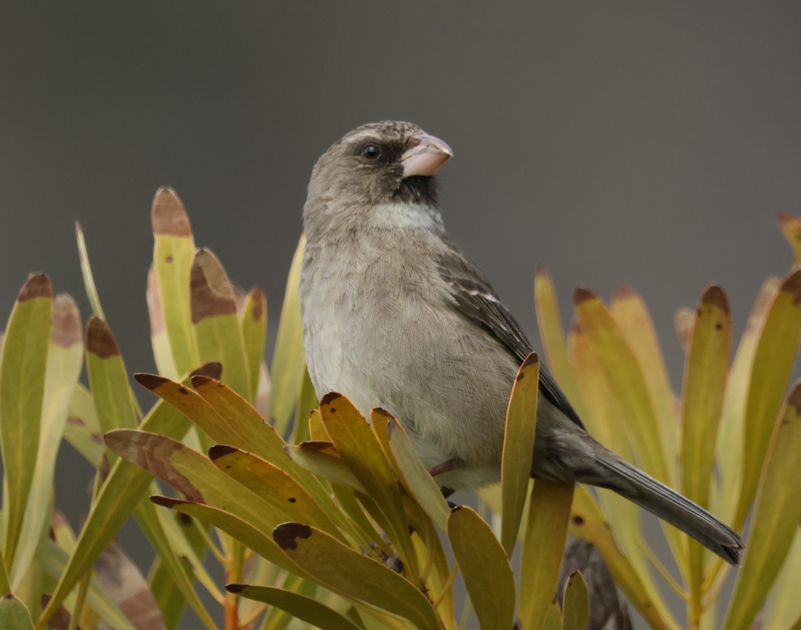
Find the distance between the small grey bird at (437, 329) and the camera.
0.407m.
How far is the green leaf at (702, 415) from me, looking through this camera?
Maybe 0.332m.
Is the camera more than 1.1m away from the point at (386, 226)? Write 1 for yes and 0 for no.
0
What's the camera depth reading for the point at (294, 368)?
That's 0.352m.
